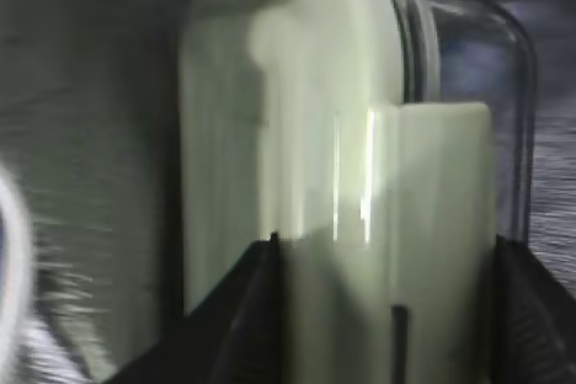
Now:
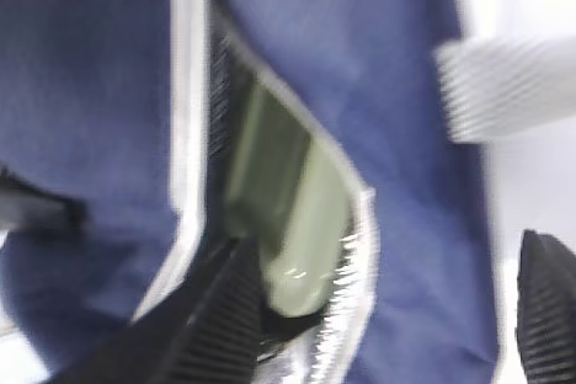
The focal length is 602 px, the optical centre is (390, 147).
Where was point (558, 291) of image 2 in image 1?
on the gripper
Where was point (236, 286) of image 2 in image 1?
on the gripper
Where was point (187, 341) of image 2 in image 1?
on the gripper
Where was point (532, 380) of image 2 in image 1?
on the gripper
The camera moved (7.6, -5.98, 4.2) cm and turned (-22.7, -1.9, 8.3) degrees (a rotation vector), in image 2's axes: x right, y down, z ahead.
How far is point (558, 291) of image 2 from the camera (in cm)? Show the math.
Match in image 1: it moves with the camera, so can't triangulate
Depth ≈ 9.6 cm
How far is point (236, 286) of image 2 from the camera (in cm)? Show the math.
Match in image 1: it moves with the camera, so can't triangulate
Depth ≈ 10.2 cm
